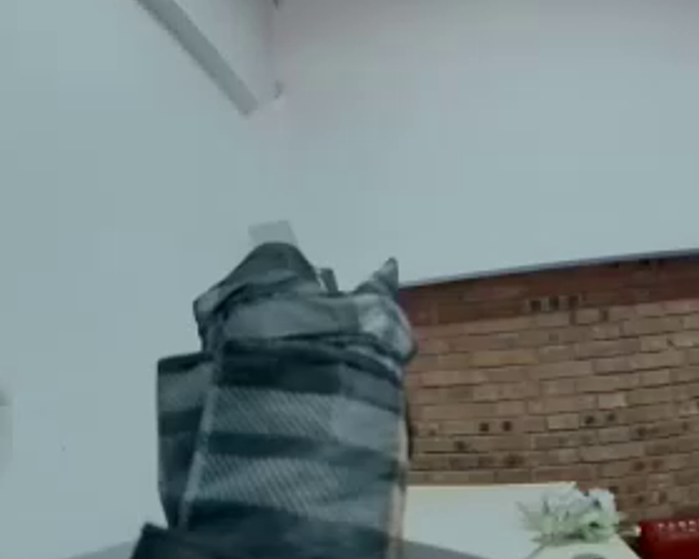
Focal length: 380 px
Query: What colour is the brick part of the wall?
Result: Reddish brown
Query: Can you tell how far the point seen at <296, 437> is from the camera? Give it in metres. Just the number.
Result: 0.07
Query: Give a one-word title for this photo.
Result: Indoors
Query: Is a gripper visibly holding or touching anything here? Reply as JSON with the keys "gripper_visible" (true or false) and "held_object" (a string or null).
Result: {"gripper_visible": false, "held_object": null}
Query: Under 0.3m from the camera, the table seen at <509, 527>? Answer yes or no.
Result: no
